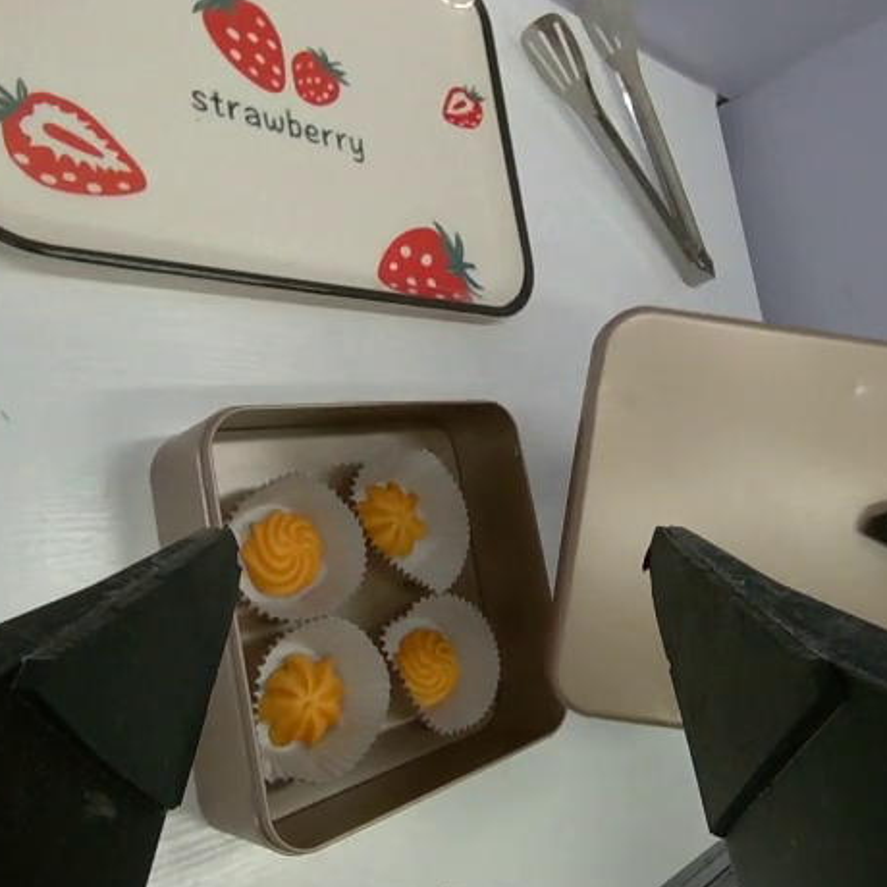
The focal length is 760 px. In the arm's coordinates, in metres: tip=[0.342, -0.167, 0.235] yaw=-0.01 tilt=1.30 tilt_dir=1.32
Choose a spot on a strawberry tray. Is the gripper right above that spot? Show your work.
Strawberry tray: pixel (305, 137)
Where the gripper would land: (98, 627)
Gap right in the image ≈ 0.067 m
Gap up in the image ≈ 0.278 m
Image right, in the arm's axes = (cos(yaw), sin(yaw)) = (cos(-0.01), sin(-0.01)) = (1.000, -0.010)
Image up, in the arm's axes = (-sin(yaw), cos(yaw)) = (0.010, 1.000)
Move = gap right × image right + gap up × image up = 0.067 × (1.000, -0.010) + 0.278 × (0.010, 1.000) = (0.070, 0.277) m
Goal = tip + move = (0.342, -0.167) + (0.070, 0.277) = (0.412, 0.110) m
Length of the move = √(0.070² + 0.277²) = 0.286 m
Lined up (within 0.02 m)? 0.286 ≥ 0.02, so no
